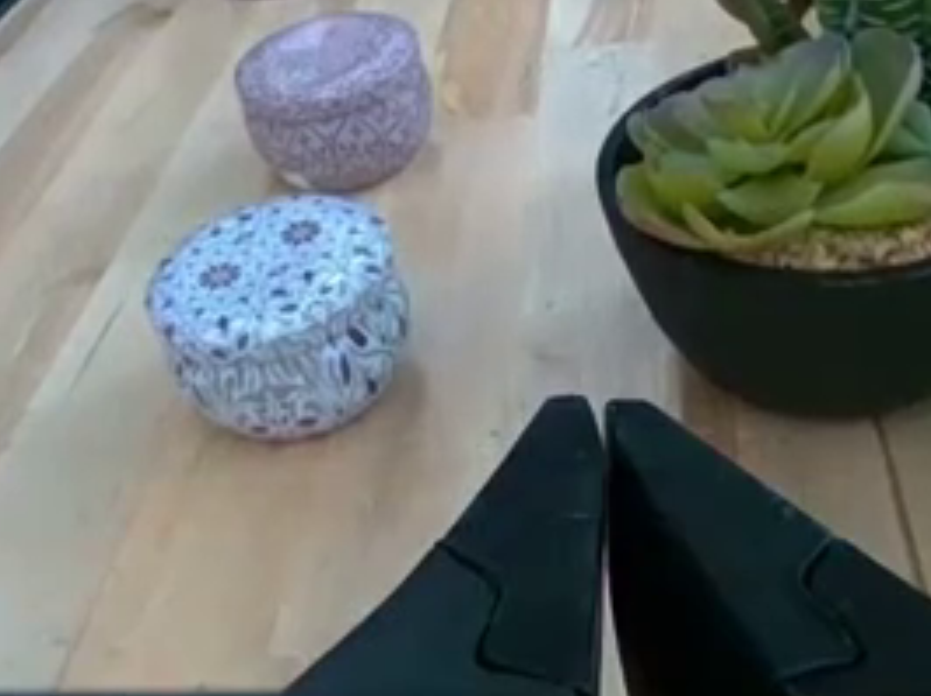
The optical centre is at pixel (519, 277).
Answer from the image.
**Question:** camera frame is x right, y down, z forward. where is the potted succulent, in metres?
**Answer:** 0.074, -0.020, 0.221

**Question:** From the gripper camera's point of view, where exactly is the plant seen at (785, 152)? Please answer with x, y, z in metres using the axes x right, y down, z forward.
**Answer:** 0.053, -0.023, 0.222

